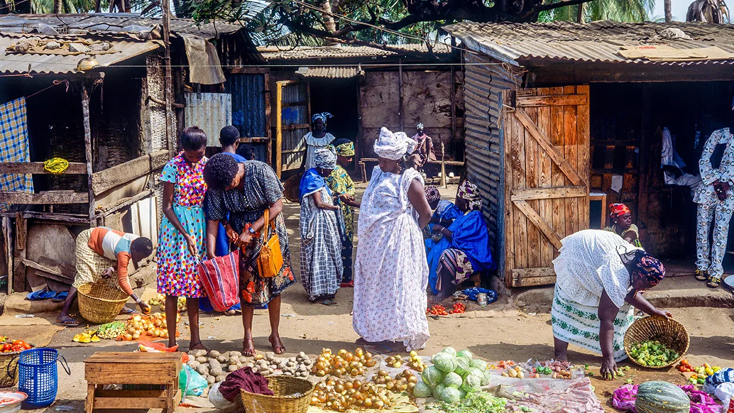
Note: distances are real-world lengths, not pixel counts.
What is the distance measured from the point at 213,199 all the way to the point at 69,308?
3065mm

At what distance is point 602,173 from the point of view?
29.7 ft

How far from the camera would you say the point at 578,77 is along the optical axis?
7672 mm

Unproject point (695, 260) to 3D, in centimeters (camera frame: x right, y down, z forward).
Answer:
(425, 70, 904)

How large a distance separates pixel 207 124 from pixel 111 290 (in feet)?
15.2

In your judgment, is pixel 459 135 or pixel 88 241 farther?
pixel 459 135

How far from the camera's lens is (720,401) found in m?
5.03

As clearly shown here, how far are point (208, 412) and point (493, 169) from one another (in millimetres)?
4791

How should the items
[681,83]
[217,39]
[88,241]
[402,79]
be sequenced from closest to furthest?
[88,241], [681,83], [217,39], [402,79]

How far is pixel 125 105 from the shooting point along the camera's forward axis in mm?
10359

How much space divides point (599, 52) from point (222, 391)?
5304 mm

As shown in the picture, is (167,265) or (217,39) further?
(217,39)

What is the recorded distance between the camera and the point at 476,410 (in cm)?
485

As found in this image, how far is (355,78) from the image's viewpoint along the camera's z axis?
17078mm

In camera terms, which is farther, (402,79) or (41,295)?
(402,79)

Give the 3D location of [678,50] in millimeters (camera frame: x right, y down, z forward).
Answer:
(3407, -1708, 7645)

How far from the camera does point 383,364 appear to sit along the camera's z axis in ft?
18.5

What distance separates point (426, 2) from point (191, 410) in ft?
32.7

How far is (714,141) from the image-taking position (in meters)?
7.93

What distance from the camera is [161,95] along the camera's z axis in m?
10.6

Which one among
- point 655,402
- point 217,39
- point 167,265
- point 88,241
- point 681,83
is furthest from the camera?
point 217,39

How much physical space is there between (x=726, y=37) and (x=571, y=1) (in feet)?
15.0

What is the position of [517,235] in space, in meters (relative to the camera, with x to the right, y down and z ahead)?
(1.68, 0.32, 7.76)
